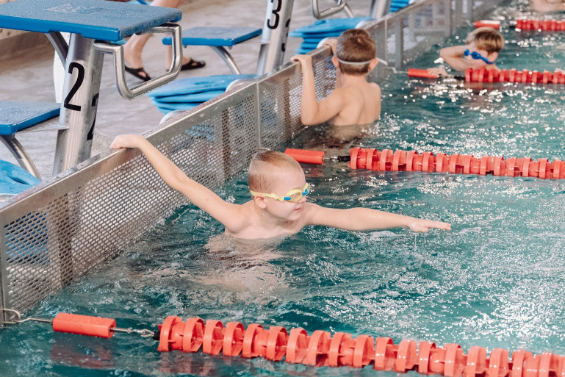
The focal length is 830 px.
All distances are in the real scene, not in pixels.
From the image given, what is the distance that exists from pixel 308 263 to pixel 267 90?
1344 millimetres

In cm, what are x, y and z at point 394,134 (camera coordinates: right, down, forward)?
(65, -31, 481)

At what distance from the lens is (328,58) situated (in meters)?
4.95

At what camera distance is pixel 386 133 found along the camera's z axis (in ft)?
15.8

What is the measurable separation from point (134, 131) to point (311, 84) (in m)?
1.10

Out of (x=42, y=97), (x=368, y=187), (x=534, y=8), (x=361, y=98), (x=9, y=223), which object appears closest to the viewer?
(x=9, y=223)

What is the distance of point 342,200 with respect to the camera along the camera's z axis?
3848 millimetres

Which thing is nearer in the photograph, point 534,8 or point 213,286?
point 213,286

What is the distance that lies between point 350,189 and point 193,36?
1.29 m

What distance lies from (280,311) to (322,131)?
2.11 metres

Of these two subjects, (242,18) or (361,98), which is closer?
(361,98)

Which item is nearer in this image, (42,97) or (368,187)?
(368,187)

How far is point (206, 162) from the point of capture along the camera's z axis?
3.81 metres

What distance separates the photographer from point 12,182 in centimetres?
306

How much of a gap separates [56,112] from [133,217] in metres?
0.52

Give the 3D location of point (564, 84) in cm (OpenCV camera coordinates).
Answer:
(203, -75, 593)

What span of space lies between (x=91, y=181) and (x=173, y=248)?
49 cm

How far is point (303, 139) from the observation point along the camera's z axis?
15.4 feet

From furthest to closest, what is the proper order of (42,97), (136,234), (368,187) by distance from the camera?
1. (42,97)
2. (368,187)
3. (136,234)

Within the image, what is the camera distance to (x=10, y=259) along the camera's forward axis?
2631 millimetres

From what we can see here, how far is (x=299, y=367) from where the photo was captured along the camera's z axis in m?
2.48

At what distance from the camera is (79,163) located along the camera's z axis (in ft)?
9.75

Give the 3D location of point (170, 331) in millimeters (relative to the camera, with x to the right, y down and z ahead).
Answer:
(-345, 441, 2572)
